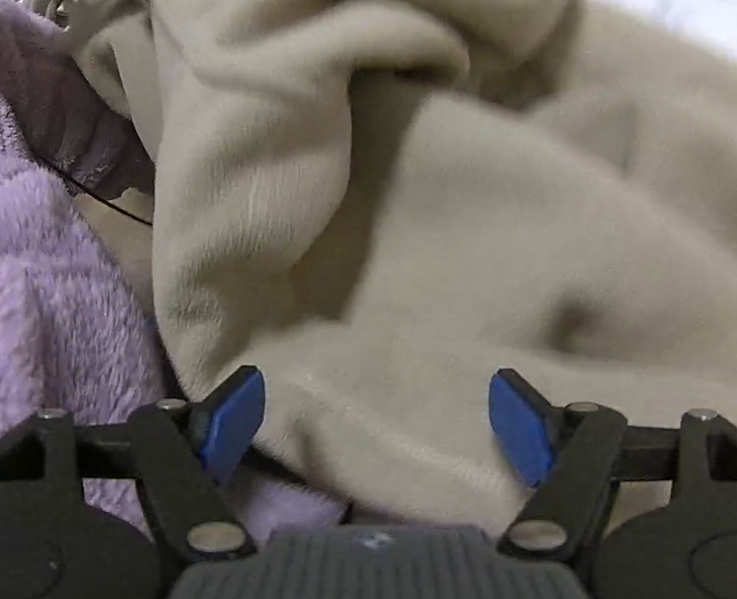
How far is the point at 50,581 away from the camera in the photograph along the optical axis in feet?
0.151

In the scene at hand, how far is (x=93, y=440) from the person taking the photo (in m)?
0.081

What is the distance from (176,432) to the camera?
0.274 ft

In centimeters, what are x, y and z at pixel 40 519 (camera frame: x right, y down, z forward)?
(-4.1, 2.9, 5.6)

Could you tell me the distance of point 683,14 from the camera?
27.8cm

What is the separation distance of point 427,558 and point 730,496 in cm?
4.2

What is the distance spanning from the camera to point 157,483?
69 millimetres

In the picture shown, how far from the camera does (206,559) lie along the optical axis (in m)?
0.055

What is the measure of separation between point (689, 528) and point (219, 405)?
0.080 m

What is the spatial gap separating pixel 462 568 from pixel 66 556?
0.146 ft

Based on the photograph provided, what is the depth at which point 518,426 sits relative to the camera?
10.5 cm

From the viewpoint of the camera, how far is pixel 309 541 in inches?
2.29

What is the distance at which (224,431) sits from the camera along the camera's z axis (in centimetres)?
9.4

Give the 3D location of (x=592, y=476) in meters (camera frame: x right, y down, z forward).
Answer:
(0.032, 0.026, 0.070)

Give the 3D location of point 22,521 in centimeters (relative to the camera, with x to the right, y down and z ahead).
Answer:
(-4.3, 2.9, 5.4)

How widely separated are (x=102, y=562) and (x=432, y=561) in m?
0.037
